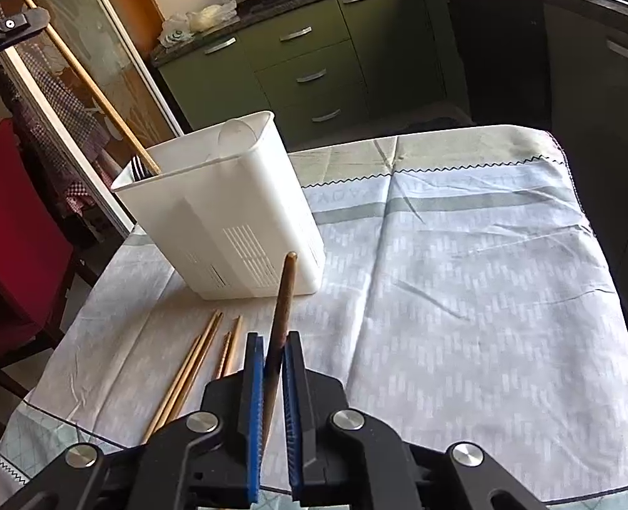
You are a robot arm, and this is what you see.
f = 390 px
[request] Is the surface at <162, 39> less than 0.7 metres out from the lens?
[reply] Nope.
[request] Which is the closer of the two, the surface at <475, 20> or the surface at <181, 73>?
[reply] I'd say the surface at <475, 20>.
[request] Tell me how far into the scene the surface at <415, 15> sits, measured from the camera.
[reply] Close to 1.48 metres.
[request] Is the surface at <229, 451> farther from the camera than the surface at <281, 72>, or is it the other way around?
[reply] The more distant is the surface at <281, 72>.
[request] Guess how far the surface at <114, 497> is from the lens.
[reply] Close to 0.06 metres.
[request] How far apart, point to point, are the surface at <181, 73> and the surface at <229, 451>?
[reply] It comes to 1.81 metres.
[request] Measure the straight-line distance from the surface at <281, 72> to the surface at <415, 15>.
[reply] I get 0.69 metres.
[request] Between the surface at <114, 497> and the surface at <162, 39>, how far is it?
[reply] It's about 2.02 metres.
